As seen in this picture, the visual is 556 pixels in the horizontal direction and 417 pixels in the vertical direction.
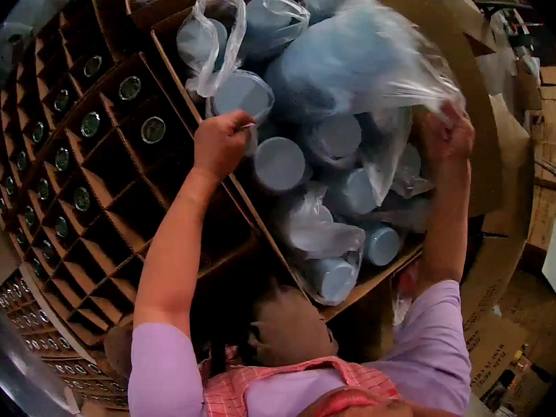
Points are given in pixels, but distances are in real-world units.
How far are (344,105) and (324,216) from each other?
0.622 ft

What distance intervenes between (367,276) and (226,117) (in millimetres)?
434

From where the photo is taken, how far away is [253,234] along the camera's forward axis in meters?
0.39

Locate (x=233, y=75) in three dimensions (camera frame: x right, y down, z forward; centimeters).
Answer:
(-7.1, -21.8, 30.0)

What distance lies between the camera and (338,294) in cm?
42.0

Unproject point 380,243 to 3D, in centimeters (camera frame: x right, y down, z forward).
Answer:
(23.1, 7.8, 44.3)

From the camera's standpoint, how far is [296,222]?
0.37 metres

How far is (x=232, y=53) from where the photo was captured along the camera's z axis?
0.24m

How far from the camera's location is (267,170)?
0.35m

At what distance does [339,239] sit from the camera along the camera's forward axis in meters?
0.38

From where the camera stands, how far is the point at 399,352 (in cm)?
20.9

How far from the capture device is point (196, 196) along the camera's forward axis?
0.863 ft

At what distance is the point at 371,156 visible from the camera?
388 millimetres

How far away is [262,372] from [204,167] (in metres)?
0.27

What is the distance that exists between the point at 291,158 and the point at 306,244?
15.3cm

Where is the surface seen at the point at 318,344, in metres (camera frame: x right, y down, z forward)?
(0.057, 0.185, 0.250)
